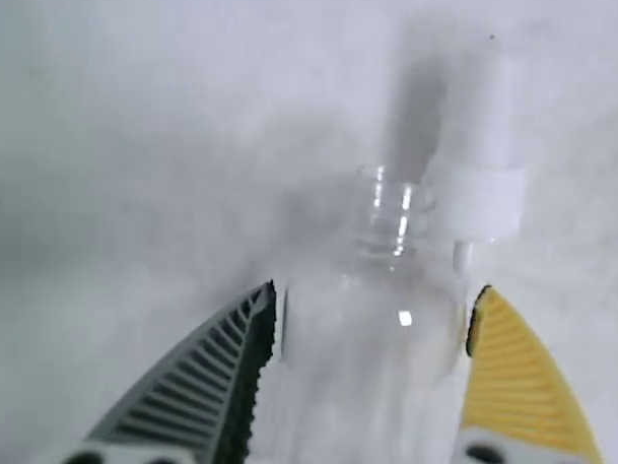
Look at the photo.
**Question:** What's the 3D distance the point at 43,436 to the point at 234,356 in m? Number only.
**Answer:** 0.098

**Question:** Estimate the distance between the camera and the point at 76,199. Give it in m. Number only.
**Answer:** 0.126

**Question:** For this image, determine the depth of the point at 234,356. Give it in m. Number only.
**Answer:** 0.101

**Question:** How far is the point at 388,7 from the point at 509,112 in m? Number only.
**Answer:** 0.040

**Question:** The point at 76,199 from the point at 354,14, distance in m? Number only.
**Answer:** 0.087

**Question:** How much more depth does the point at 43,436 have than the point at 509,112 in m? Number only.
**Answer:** 0.039

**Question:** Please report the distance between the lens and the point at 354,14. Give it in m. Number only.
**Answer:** 0.109

